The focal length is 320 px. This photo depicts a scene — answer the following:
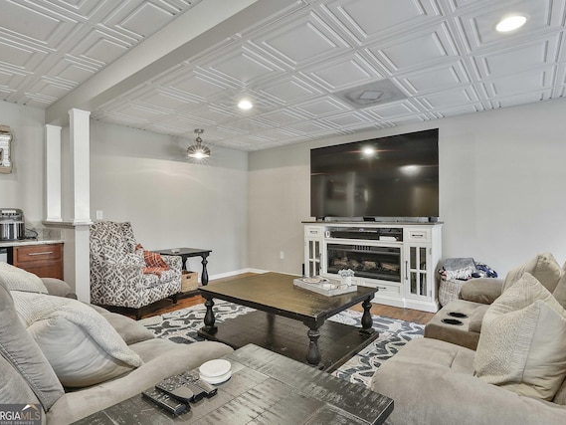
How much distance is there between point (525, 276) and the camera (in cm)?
145

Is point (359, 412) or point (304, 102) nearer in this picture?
point (359, 412)

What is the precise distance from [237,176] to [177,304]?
9.28 ft

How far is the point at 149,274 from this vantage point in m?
3.76

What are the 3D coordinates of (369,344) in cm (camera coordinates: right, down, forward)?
(76, 117, 277)

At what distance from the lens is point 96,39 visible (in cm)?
246

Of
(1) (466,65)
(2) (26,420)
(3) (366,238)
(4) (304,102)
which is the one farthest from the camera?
(3) (366,238)

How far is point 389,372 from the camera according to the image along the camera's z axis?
1.16 m

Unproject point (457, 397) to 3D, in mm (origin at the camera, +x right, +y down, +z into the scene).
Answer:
(550, 584, 980)

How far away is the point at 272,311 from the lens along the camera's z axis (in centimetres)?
240

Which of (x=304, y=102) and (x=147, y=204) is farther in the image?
(x=147, y=204)

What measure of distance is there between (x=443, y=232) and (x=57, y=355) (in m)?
4.23

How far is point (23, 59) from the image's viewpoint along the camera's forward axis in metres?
2.78

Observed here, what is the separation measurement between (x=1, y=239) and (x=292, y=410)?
13.1ft

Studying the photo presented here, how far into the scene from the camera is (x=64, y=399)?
3.40ft

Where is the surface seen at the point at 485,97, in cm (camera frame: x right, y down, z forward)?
(222, -126, 339)

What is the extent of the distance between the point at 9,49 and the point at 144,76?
3.47ft

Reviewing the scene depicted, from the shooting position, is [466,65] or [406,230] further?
[406,230]

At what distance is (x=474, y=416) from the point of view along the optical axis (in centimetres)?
92

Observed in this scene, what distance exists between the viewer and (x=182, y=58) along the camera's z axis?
2.36 meters

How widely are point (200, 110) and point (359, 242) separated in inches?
107

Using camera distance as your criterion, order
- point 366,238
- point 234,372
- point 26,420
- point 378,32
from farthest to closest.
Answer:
point 366,238 → point 378,32 → point 234,372 → point 26,420

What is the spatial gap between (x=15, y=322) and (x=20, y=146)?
389 centimetres
